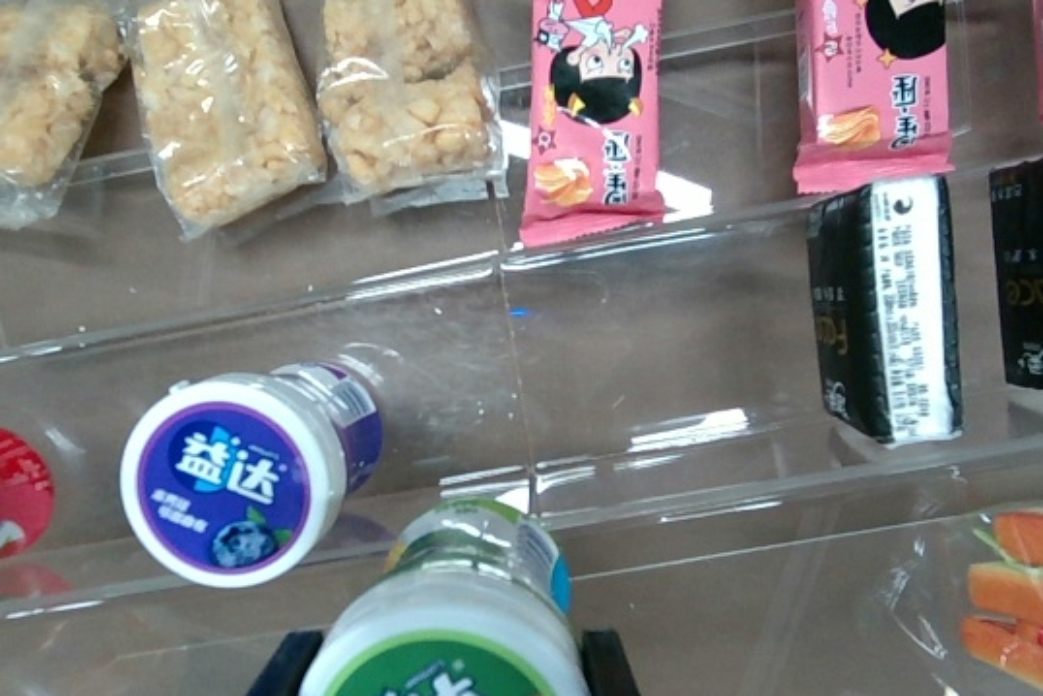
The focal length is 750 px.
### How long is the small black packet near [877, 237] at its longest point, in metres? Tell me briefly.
The longest visible dimension of the small black packet near [877, 237] is 0.073 metres.

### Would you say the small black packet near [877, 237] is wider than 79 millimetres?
no

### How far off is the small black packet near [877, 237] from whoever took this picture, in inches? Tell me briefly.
The small black packet near [877, 237] appears at a camera distance of 8.0 inches.

